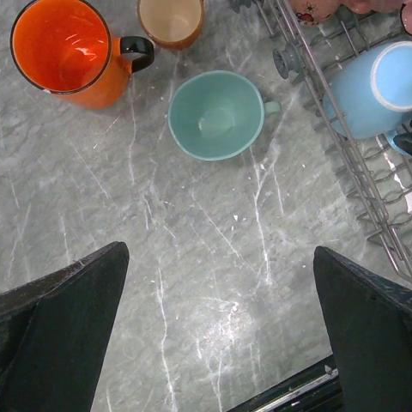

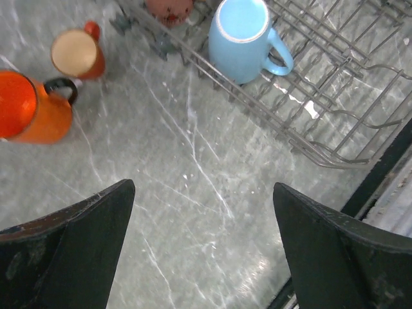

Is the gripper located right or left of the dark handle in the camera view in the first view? right
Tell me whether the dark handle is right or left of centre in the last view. left
